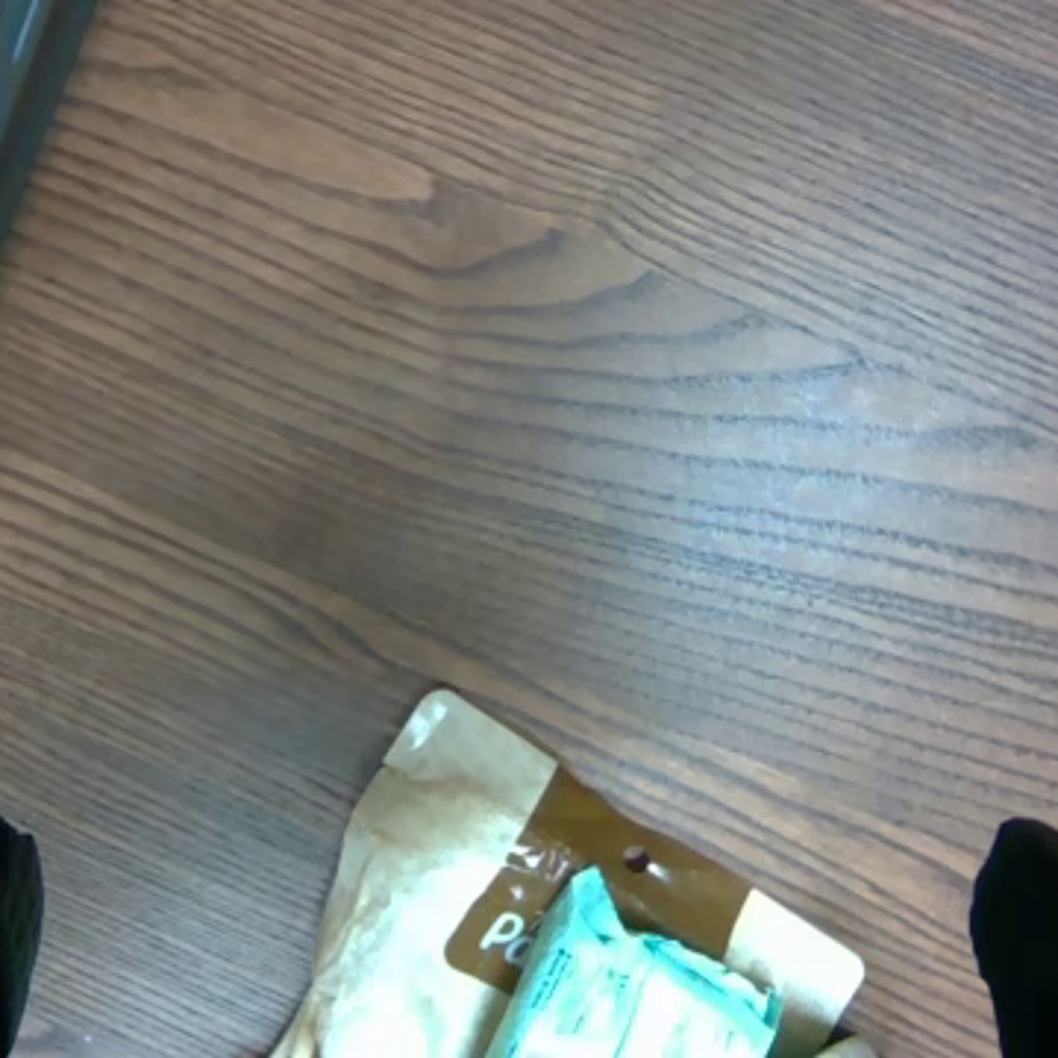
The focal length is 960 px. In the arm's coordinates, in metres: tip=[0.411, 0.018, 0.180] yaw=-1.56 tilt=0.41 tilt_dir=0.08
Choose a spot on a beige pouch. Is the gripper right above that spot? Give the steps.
Beige pouch: at (483, 824)
Going straight down, the gripper lands at: (497, 618)
Offset right in the image ≈ -0.004 m
Offset up in the image ≈ -0.056 m
Image right, in the arm's axes = (cos(yaw), sin(yaw)) = (cos(-1.56), sin(-1.56)) = (0.011, -1.000)
Image up, in the arm's axes = (-sin(yaw), cos(yaw)) = (1.000, 0.011)
Move = offset right × image right + offset up × image up = -0.004 × (0.011, -1.000) + (-0.056) × (1.000, 0.011) = (-0.056, 0.003) m
Target = tip + move = (0.411, 0.018) + (-0.056, 0.003) = (0.355, 0.021) m
Distance to move = √((-0.056)² + 0.003²) = 0.056 m
Lined up (within 0.02 m)? 0.056 ≥ 0.02, so no
